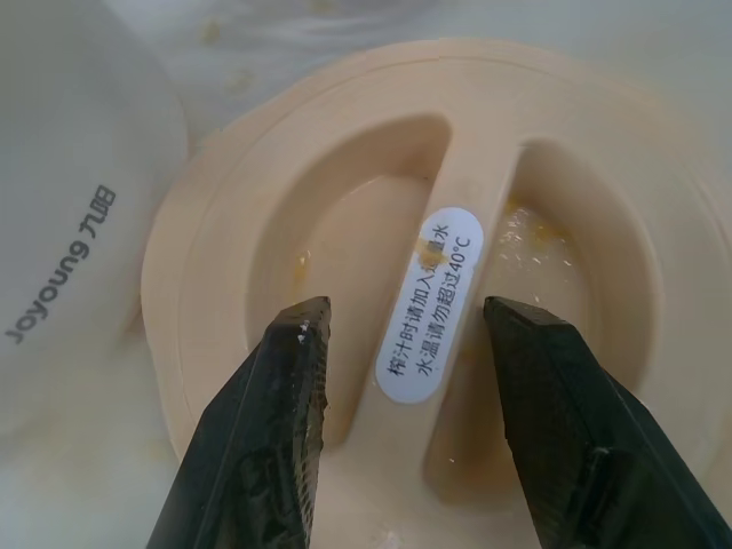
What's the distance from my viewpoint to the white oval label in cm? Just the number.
8.6

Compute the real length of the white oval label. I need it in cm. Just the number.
4.0

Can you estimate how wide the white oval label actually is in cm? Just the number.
1.2

